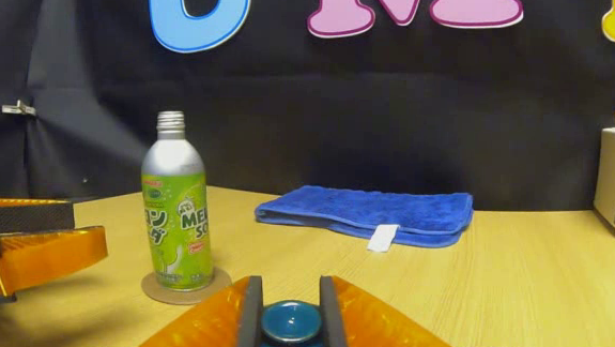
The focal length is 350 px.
depth to pixel x=506, y=46: 48.2 cm
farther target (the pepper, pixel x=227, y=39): not in frame
bottle position in the image: x=177, y=213
pixel x=34, y=127 farther than pixel x=458, y=206 by: 33.3 cm
